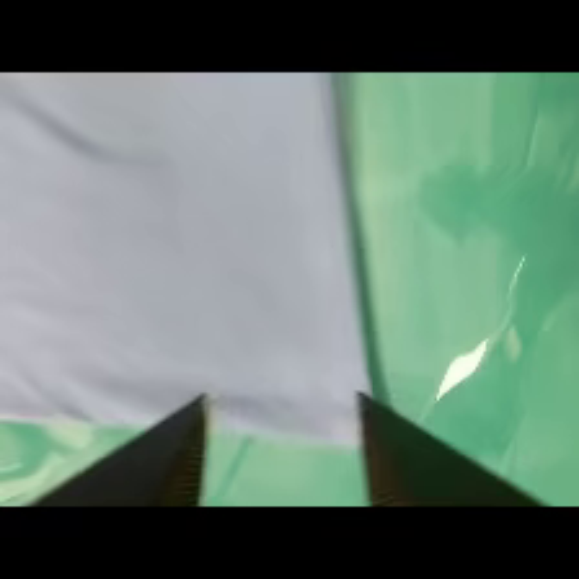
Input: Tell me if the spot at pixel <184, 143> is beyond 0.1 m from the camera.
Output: Yes.
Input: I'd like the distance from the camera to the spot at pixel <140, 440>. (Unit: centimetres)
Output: Roughly 13.2 cm.
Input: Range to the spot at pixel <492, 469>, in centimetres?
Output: Roughly 31.5 cm.
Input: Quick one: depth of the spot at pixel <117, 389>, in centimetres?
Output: Roughly 39.3 cm.
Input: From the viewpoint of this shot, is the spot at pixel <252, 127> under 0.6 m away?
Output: Yes.
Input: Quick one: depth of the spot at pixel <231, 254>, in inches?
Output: Roughly 12.7 in.
